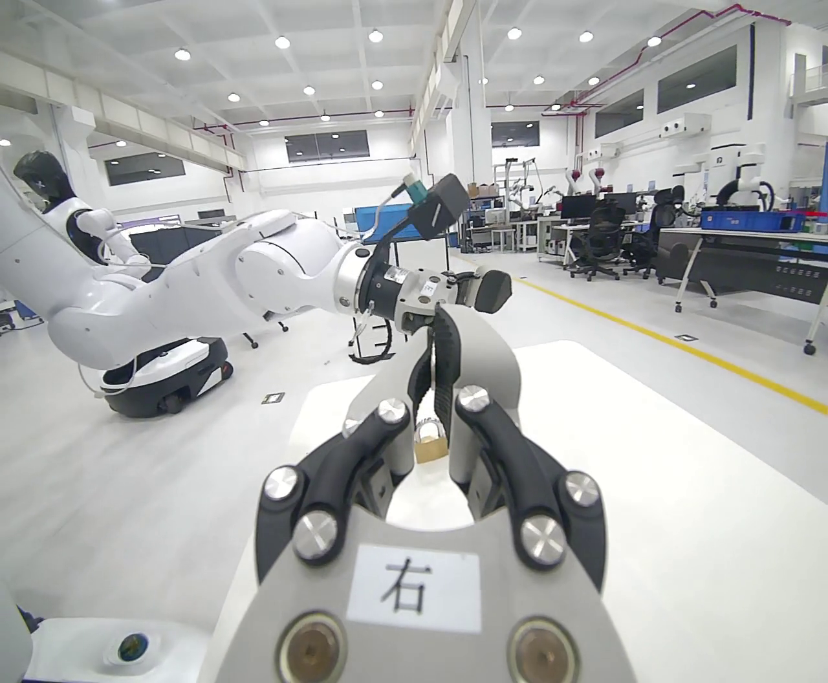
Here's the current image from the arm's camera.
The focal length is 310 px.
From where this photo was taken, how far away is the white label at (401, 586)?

2.0 inches

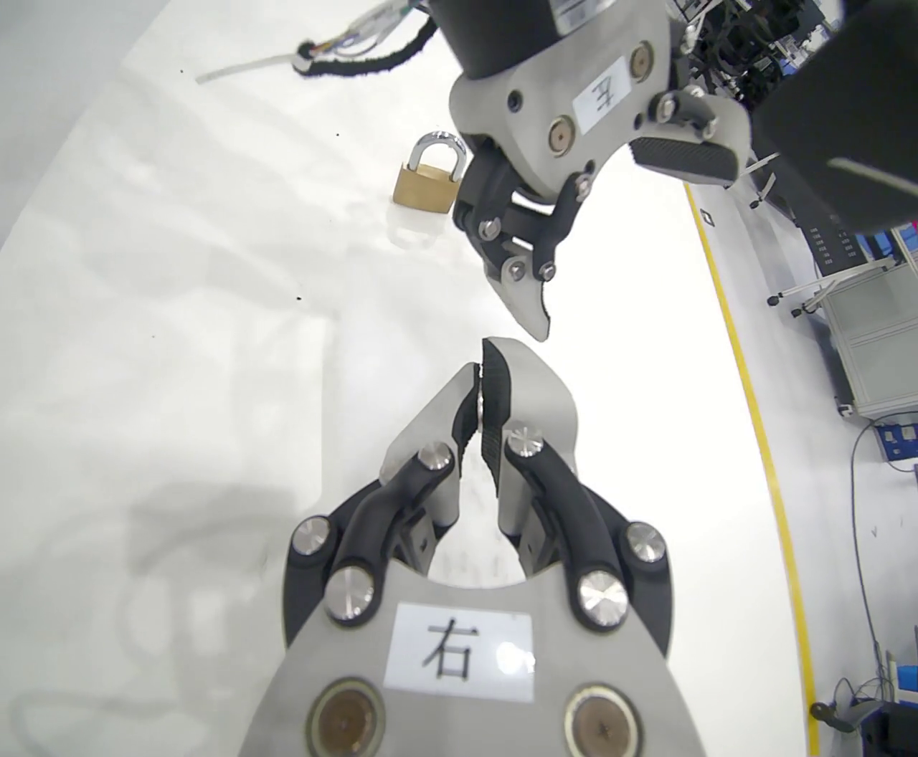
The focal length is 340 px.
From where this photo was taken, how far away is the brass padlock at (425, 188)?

9.8 inches

